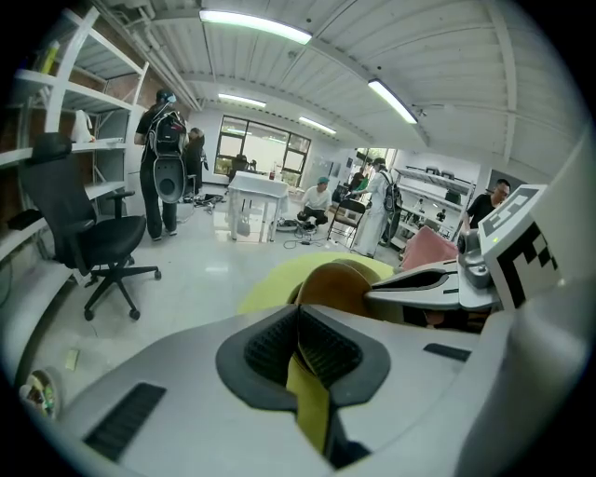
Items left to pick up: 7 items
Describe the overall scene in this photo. A wide fisheye view shows a bright indoor workspace with a white ribbed ceiling, strip lights and shelves along the walls. Several people are standing or crouching around the room. Pale gripper hardware with dark pads fills the foreground.
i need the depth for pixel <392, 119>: approximately 7.7 feet
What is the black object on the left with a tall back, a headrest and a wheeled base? It is an office chair.
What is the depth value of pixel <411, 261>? approximately 4.2 feet
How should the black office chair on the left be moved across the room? Roll it on its wheels.
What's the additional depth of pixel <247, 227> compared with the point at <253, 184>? approximately 2.2 feet
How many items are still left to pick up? There are 7 items left to pick up.
